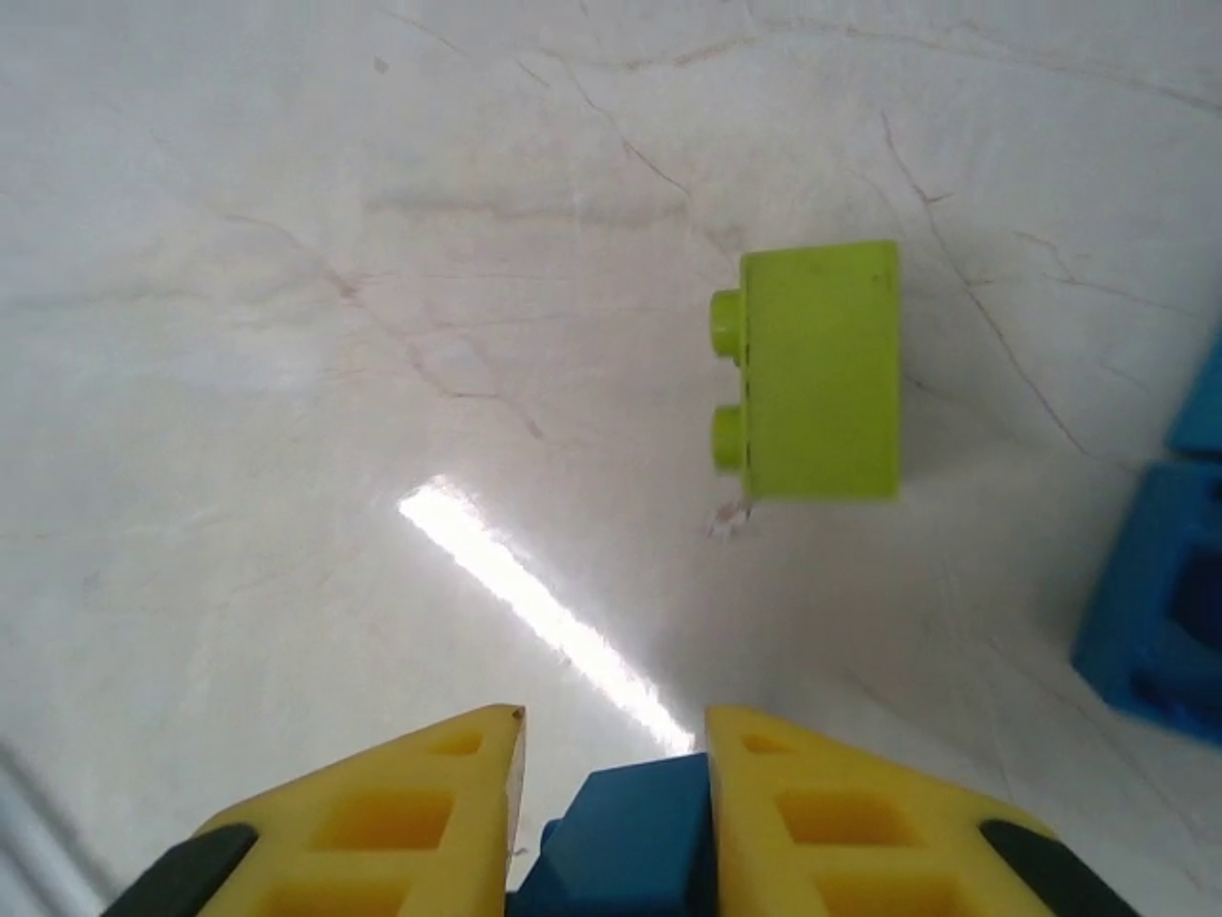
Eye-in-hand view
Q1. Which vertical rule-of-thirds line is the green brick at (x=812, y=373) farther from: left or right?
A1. left

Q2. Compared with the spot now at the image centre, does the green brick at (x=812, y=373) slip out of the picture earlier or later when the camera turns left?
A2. earlier

